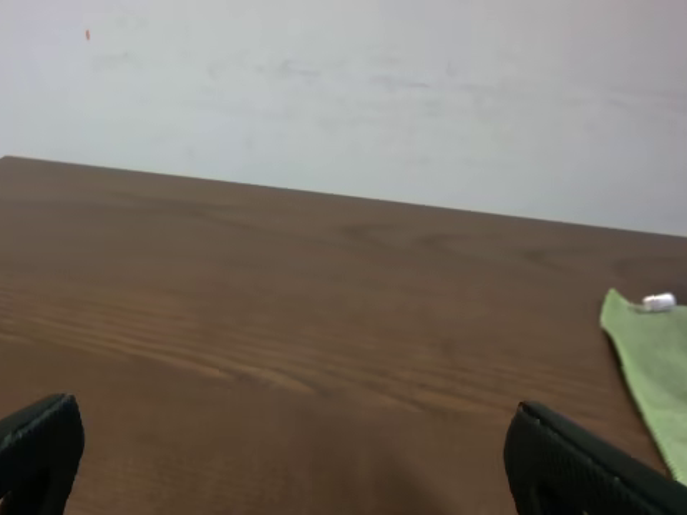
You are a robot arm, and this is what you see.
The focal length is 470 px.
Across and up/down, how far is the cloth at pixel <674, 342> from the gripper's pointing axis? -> 12.6in right and 6.3in down
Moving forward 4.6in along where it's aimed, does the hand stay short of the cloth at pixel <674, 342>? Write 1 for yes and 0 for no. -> 1
